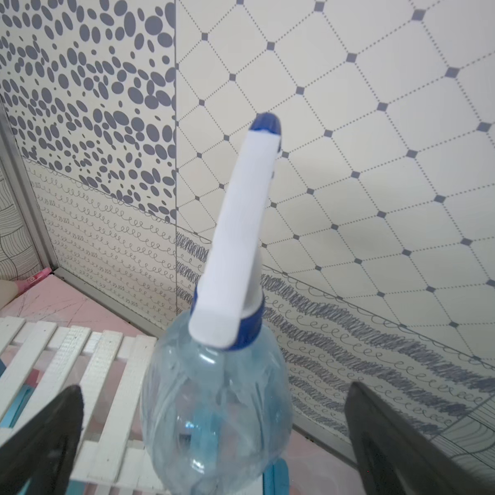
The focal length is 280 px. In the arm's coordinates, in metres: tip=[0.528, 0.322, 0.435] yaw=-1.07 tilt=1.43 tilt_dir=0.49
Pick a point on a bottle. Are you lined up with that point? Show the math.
Bottle: at (216, 399)
Where the gripper would land if it went straight down: (201, 472)
Error right in the picture ≈ 0.004 m
Error up in the picture ≈ 0.014 m
Picture right, in the arm's axes = (cos(yaw), sin(yaw)) = (cos(-1.07), sin(-1.07)) = (0.480, -0.877)
Picture up, in the arm's axes = (-sin(yaw), cos(yaw)) = (0.877, 0.480)
Move = error right × picture right + error up × picture up = 0.004 × (0.480, -0.877) + 0.014 × (0.877, 0.480) = (0.014, 0.003) m
New position = tip + move = (0.528, 0.322) + (0.014, 0.003) = (0.542, 0.325) m
Length of the move = √(0.014² + 0.003²) = 0.014 m
Lined up (within 0.02 m)? 0.014 < 0.02, so yes
